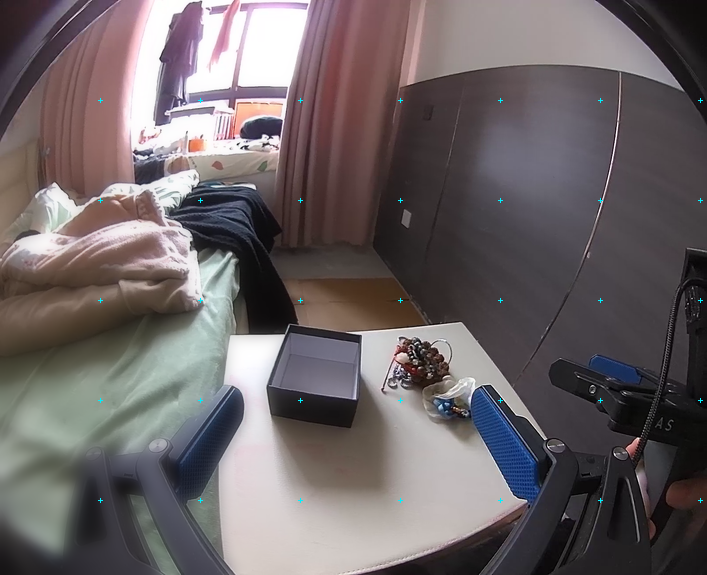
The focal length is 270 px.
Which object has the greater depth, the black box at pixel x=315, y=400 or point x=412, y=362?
point x=412, y=362
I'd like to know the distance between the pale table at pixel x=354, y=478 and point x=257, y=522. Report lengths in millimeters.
114
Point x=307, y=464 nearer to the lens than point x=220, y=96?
yes
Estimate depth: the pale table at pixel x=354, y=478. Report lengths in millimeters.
250
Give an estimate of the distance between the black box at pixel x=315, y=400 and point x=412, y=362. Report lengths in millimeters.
149
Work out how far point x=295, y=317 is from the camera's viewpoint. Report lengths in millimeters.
1075
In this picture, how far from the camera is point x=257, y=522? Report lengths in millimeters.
188
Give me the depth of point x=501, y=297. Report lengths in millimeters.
794
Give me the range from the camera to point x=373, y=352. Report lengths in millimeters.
420
